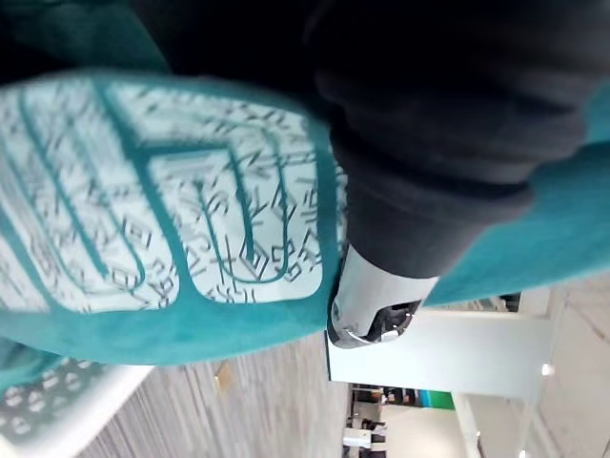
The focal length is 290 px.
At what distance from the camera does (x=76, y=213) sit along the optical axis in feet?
0.34

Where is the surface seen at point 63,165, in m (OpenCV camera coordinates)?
(-0.083, -0.024, 0.095)

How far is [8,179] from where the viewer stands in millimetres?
96

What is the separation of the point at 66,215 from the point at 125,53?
0.06 m

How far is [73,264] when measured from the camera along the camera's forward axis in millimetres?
107

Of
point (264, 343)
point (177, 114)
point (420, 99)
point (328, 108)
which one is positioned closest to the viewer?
point (420, 99)

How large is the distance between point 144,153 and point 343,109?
7.2cm

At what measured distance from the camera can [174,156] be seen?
0.10 meters

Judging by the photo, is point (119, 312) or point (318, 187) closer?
point (318, 187)

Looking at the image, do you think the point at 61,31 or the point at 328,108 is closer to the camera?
the point at 328,108

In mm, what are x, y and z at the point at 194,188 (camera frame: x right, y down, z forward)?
(-42, -17, 102)

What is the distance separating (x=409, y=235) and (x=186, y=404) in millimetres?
1116

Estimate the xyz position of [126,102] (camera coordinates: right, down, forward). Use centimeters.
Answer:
(-5.7, -4.1, 8.8)

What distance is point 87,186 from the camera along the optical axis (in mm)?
100

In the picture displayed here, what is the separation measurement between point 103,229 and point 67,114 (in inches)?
1.57

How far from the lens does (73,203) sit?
10.2 cm

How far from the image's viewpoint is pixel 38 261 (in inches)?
4.10

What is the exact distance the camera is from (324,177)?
0.08 meters

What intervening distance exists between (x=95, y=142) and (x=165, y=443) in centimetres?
104.7

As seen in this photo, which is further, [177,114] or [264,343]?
[264,343]

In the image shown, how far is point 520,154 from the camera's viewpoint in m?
0.05

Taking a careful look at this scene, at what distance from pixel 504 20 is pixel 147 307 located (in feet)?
0.46

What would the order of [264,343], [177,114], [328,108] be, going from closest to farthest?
1. [328,108]
2. [177,114]
3. [264,343]
